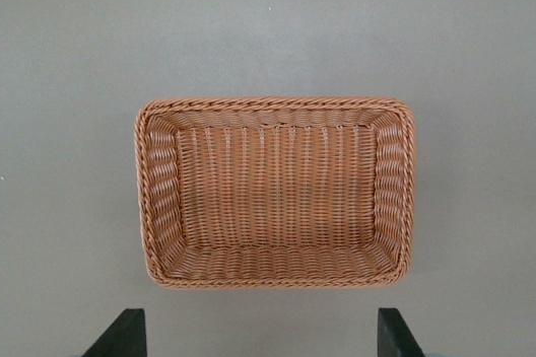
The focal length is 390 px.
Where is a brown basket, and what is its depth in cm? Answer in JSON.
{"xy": [267, 192], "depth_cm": 54.5}
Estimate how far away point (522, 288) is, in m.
0.57
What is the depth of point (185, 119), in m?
0.50
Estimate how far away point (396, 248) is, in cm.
51.3
